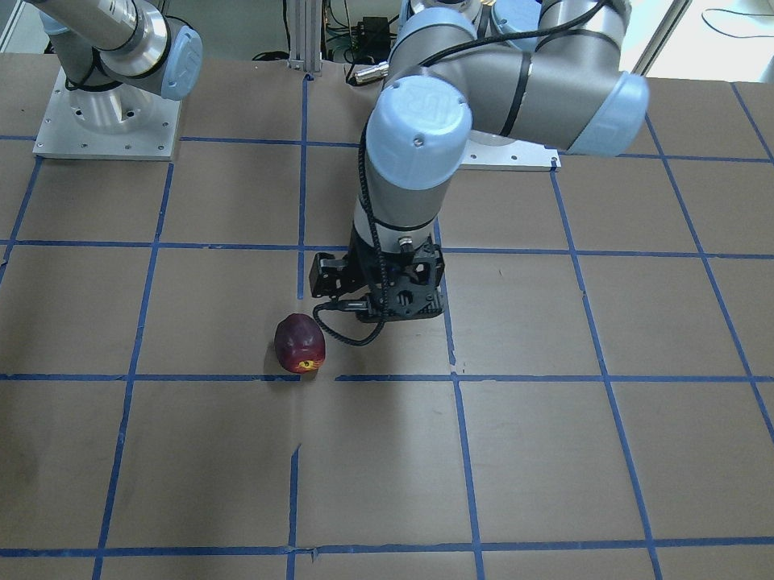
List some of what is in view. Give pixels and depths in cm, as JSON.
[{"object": "dark red apple", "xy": [299, 340], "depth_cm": 80.4}, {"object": "aluminium frame post", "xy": [304, 16], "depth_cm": 109.0}]
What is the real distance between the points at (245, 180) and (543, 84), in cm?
67.0
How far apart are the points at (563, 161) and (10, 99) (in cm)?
109.5
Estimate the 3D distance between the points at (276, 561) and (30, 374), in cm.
45.4
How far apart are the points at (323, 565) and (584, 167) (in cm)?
86.1
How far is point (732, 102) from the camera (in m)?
1.21
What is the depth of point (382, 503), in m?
0.77
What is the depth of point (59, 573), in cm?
70.9
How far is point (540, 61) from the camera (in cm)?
47.3
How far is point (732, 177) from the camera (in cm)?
109.7
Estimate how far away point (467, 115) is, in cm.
41.5
